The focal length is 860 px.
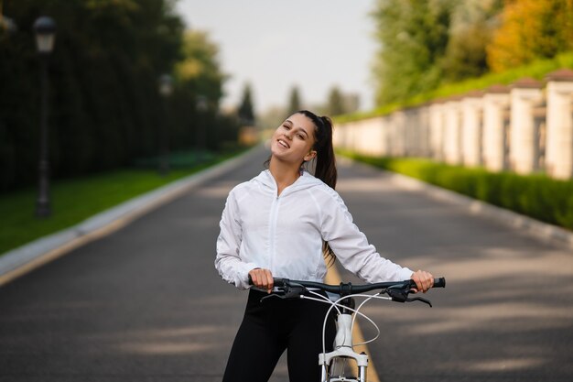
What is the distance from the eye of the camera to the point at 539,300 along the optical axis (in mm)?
8945

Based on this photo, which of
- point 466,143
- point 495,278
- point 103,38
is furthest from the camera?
point 103,38

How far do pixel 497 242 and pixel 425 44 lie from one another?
5163 centimetres

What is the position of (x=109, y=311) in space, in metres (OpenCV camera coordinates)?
(-1.72, 1.17, 8.38)

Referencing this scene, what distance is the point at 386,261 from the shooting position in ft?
11.6

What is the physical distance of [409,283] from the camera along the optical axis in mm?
3271

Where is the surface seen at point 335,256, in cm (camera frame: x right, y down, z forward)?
(22, 29, 383)

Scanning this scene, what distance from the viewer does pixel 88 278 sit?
1041cm

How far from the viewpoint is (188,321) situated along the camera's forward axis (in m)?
7.86

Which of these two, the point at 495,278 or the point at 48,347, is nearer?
the point at 48,347

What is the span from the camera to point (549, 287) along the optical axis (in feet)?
32.1

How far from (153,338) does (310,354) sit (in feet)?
12.7

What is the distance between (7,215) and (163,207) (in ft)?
14.3

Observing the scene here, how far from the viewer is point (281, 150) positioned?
11.5 ft

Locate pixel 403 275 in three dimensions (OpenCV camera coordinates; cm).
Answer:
(46, 33, 340)

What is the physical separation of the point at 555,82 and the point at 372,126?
4843cm

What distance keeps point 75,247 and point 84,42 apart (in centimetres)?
2437

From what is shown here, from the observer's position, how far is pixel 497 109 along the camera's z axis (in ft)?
92.7

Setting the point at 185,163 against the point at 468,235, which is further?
the point at 185,163

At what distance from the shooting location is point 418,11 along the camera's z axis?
204ft

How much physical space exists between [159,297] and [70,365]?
113 inches

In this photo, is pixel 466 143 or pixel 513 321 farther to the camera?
pixel 466 143

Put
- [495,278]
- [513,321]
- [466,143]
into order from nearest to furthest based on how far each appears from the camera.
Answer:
1. [513,321]
2. [495,278]
3. [466,143]
